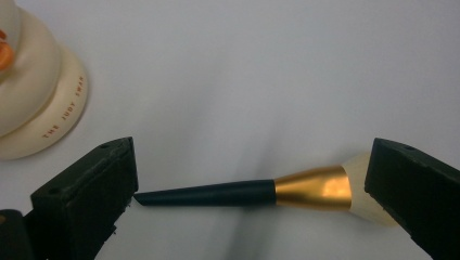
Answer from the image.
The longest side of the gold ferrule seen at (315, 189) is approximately 5 centimeters.
